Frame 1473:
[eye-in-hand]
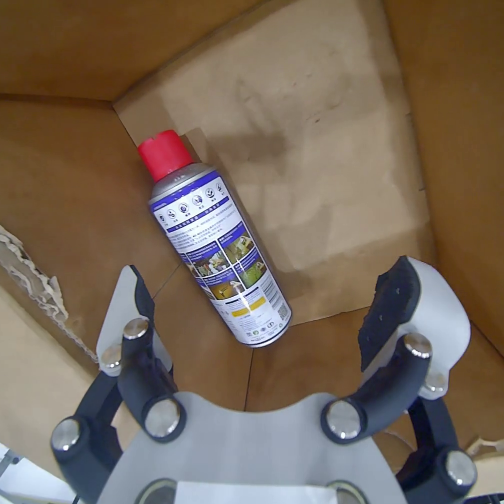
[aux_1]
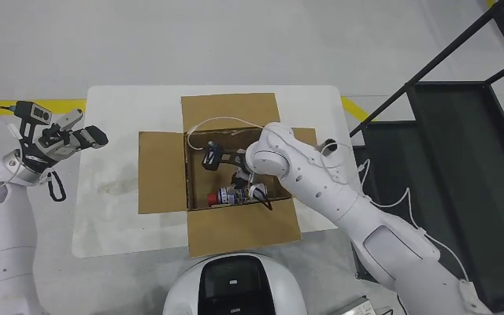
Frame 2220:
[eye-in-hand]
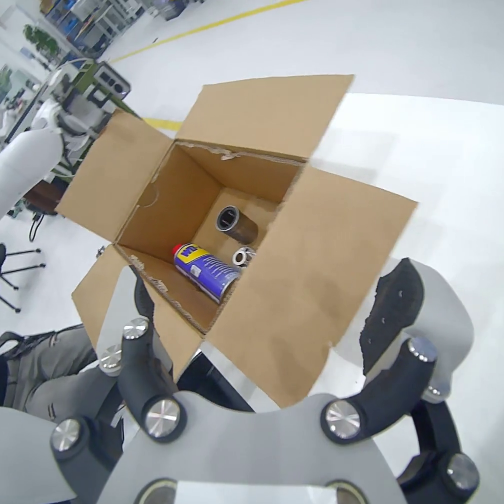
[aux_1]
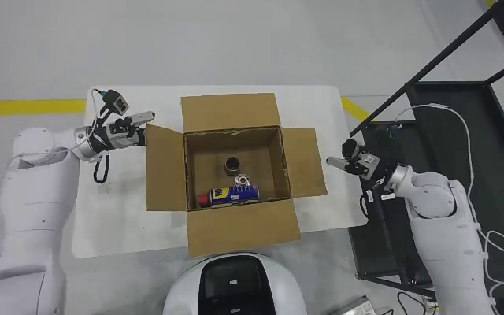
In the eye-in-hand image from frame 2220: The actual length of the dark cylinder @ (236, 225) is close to 8.4 cm.
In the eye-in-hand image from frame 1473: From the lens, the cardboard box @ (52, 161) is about 13.1 cm away.
